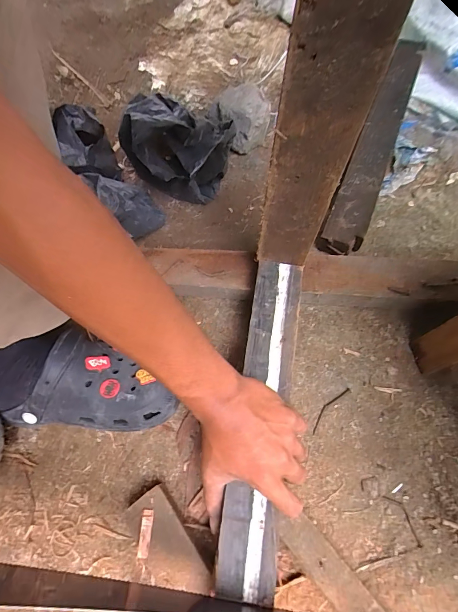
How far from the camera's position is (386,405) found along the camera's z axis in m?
0.413

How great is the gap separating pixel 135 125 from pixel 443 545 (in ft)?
1.925

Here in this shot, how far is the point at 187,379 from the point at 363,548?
0.902 feet

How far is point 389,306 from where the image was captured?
44.9cm

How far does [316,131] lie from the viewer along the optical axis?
25.3cm

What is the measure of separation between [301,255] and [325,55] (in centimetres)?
21.9

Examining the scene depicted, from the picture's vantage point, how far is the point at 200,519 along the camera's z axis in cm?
36.8

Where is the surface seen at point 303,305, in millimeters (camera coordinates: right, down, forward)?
(104, 0, 471)

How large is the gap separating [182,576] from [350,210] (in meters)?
0.482

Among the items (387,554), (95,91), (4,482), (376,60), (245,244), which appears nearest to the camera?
(376,60)

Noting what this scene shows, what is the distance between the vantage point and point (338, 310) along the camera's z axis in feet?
1.527

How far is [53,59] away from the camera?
30.04 inches

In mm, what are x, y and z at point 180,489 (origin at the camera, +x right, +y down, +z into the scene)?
(-55, 209, 385)

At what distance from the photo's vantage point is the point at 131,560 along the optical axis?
1.182ft

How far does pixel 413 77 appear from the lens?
61.9 cm

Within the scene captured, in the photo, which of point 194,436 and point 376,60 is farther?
point 194,436

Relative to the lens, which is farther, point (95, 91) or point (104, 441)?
point (95, 91)

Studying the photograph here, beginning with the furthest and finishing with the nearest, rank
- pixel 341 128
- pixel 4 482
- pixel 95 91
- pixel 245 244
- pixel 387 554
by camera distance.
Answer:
pixel 95 91, pixel 245 244, pixel 4 482, pixel 387 554, pixel 341 128

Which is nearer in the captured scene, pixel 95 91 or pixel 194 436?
pixel 194 436

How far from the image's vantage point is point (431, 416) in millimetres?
405

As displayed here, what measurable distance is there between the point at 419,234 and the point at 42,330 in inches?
20.58

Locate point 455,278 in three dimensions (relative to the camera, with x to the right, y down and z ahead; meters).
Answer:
(0.288, -0.035, 0.429)

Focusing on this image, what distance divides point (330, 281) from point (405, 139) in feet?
1.131
